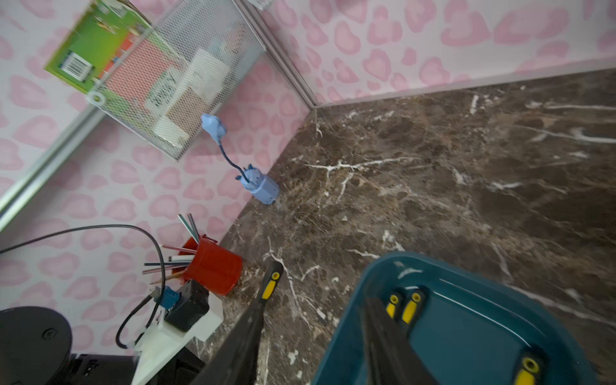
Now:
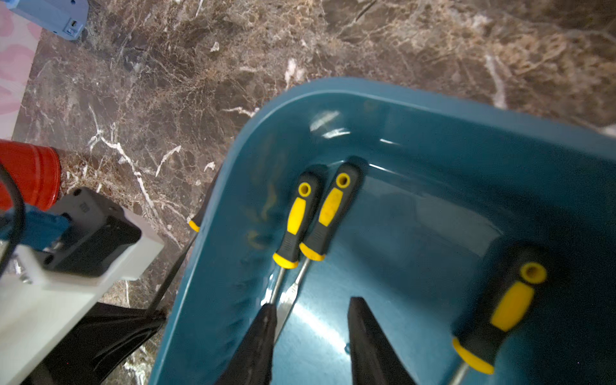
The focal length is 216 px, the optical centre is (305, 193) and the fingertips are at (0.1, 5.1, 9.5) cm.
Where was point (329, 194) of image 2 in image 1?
[408, 304]
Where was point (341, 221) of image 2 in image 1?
[417, 321]
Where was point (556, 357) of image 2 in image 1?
out of view
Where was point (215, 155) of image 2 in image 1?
[339, 273]
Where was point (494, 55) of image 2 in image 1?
[496, 243]
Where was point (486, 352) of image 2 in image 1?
out of view
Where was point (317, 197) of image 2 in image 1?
[401, 304]
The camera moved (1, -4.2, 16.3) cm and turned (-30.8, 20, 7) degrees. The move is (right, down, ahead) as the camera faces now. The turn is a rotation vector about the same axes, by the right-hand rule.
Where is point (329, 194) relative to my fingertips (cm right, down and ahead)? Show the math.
Same point in image 1: (408, 304)
Lens distortion: small, but non-square pixels can throw off triangulation
Estimated depth ~ 13.1 cm
Right of the camera = (x - centre x) * depth / focal length = (329 - 305) * 13.1 / 216 = 1.5 cm
Down from the camera = (y - centre y) * depth / focal length = (194 - 193) * 13.1 / 216 = 0.1 cm
Offset = (right, down, depth) - fingertips = (1.5, 0.1, 13.1) - (0.1, 5.1, 9.5) = (1.4, -5.0, 3.6) cm
Between the fingers? no
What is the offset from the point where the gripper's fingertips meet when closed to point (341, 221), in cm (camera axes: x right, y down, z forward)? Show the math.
Same point in image 1: (417, 321)
Lens distortion: small, but non-square pixels can throw off triangulation
Estimated depth ~ 13.9 cm
Right of the camera = (x - centre x) * depth / focal length = (341 - 305) * 13.9 / 216 = 2.3 cm
Down from the camera = (y - centre y) * depth / focal length = (221 - 193) * 13.9 / 216 = 1.8 cm
Offset = (right, down, depth) - fingertips = (2.3, 1.8, 13.9) - (0.1, 5.1, 9.5) = (2.2, -3.3, 4.4) cm
Between the fingers? no
